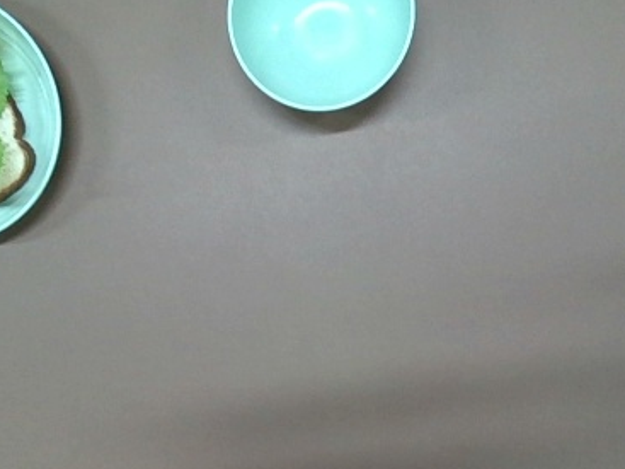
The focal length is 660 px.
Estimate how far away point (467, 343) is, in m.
0.545
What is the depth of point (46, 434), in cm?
56.8
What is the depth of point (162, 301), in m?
0.550
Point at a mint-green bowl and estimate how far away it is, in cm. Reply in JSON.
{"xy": [319, 5], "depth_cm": 50.5}
